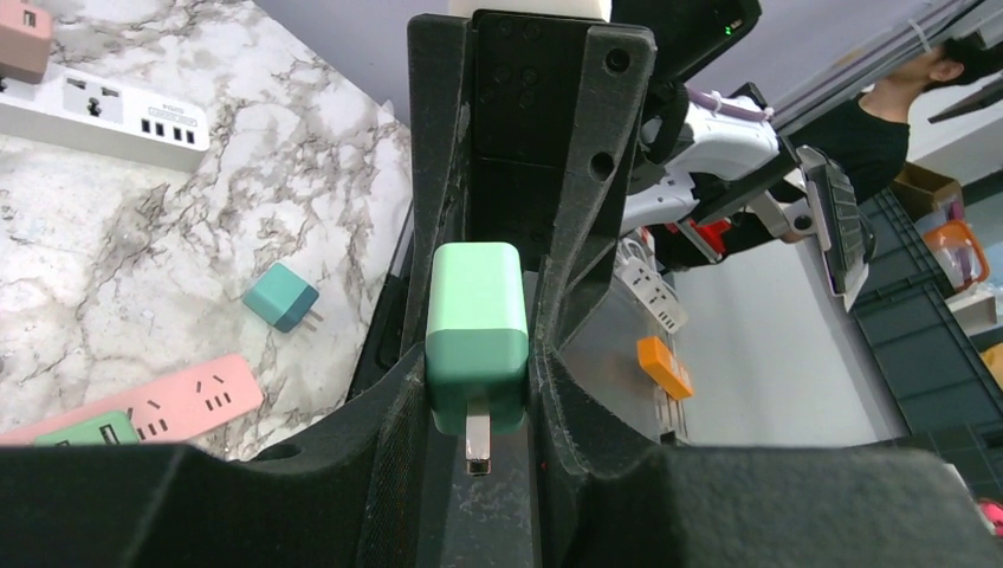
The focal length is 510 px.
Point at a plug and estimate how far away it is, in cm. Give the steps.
Position in the image: (476, 314)
Endpoints: (477, 243), (477, 473)
Apparent span = 473 - 243 = 230 px
Actual span ≈ 6.3 cm
Depth = focal length · actual span / apparent span = 510 · 6.3 / 230 = 14.0 cm
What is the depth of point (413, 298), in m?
0.17
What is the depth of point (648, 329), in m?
0.93
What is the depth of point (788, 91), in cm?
65.4
